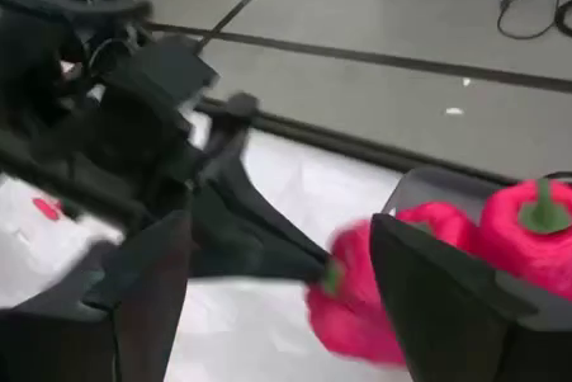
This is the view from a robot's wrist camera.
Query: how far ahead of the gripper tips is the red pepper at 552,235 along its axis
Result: Approx. 11.9 cm.
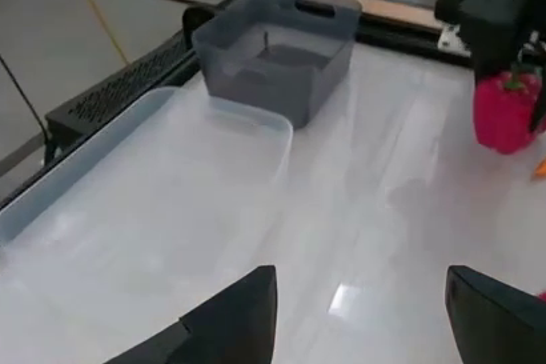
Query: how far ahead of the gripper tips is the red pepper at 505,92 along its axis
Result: Approx. 33.8 cm.
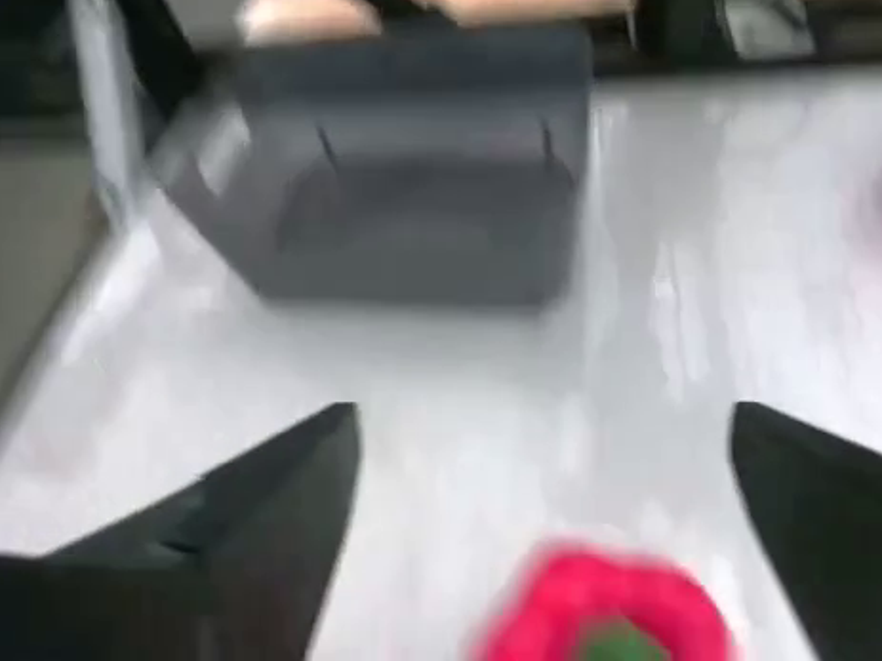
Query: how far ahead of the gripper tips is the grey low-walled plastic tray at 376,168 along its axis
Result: Approx. 30.9 cm.
